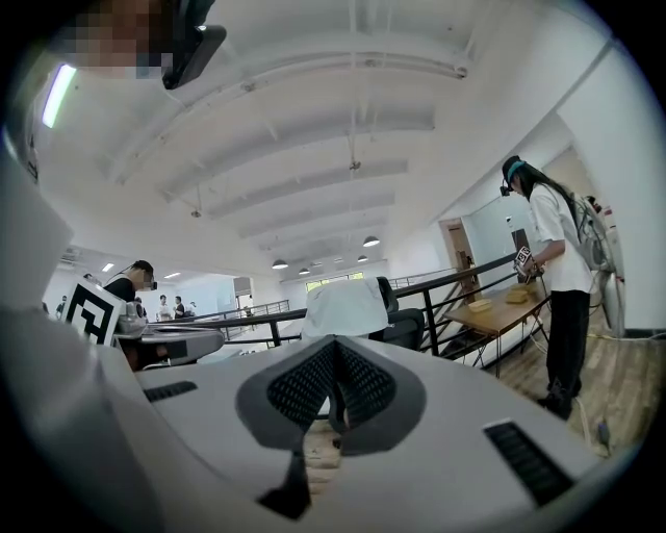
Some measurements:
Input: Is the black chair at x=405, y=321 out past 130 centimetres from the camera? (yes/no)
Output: no
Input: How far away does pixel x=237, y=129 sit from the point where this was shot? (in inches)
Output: 75.1 inches
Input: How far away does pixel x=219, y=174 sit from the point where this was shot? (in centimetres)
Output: 253.1 centimetres
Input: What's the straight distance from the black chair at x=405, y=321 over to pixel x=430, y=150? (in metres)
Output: 3.810 metres
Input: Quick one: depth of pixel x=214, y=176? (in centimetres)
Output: 255.2 centimetres
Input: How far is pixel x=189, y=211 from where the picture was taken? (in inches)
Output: 132.2 inches
